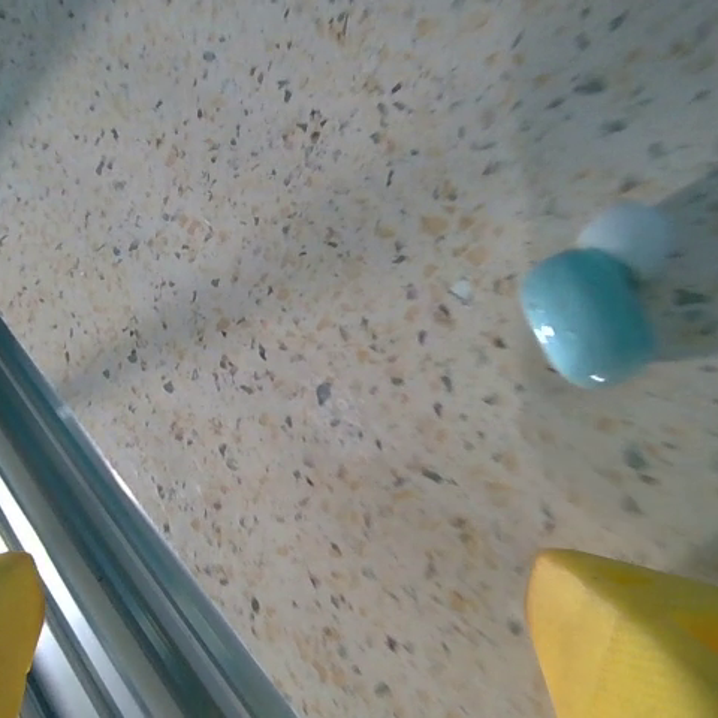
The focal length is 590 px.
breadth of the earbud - 2.4 cm
